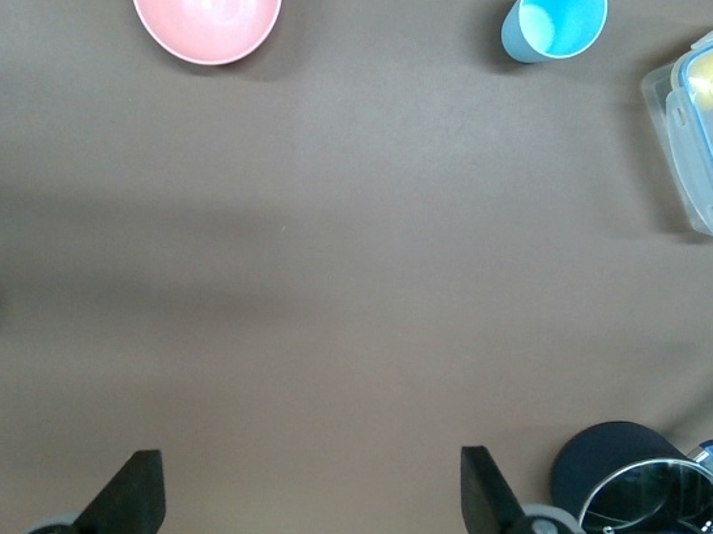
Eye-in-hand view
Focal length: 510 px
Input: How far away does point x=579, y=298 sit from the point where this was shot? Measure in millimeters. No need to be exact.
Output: 574
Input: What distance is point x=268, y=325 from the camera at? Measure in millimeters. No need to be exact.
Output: 567
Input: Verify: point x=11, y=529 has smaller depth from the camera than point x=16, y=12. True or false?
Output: False
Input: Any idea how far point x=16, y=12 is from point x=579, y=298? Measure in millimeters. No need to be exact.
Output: 657
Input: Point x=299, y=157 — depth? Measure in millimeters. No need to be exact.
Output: 527
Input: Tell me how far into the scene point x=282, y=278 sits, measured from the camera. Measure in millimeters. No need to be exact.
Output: 555
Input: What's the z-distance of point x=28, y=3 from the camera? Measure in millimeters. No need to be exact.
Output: 485
